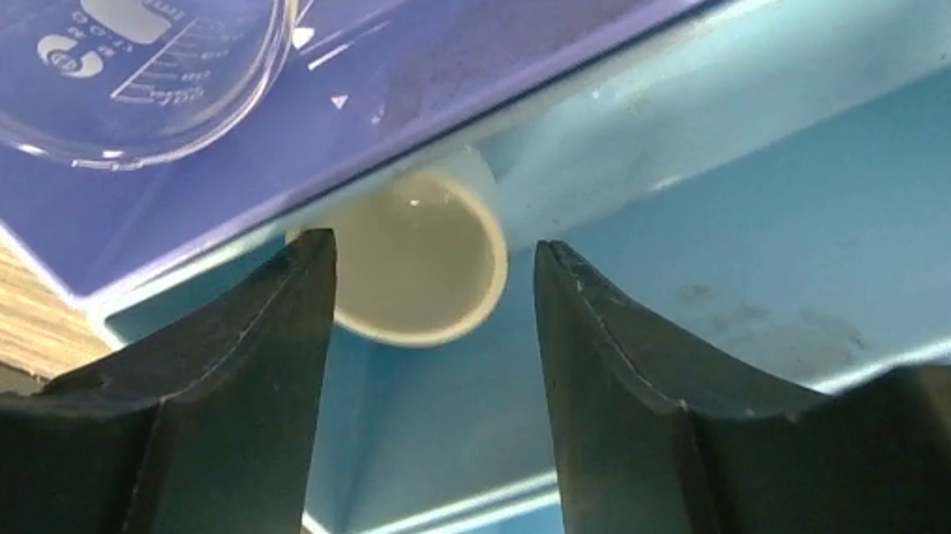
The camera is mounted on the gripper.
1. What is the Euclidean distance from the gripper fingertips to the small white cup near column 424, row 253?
Approximately 0.4 inches
